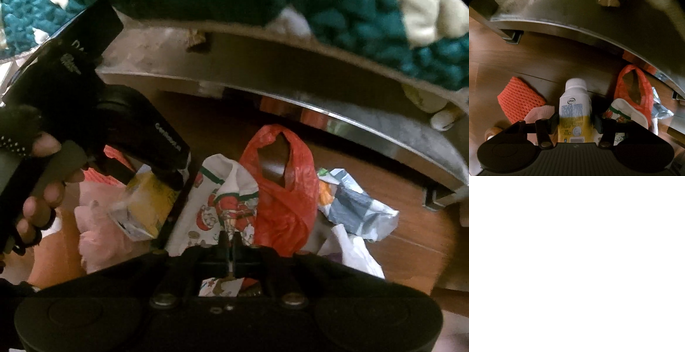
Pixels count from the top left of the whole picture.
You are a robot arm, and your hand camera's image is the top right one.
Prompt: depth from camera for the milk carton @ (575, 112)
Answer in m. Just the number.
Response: 0.132

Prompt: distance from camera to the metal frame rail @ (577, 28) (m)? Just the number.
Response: 0.096

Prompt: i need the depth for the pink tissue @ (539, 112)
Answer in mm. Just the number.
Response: 175

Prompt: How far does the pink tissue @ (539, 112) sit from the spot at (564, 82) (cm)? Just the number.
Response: 7.9

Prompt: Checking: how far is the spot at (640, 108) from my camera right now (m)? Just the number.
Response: 0.183

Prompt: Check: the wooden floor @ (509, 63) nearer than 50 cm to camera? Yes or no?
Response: Yes

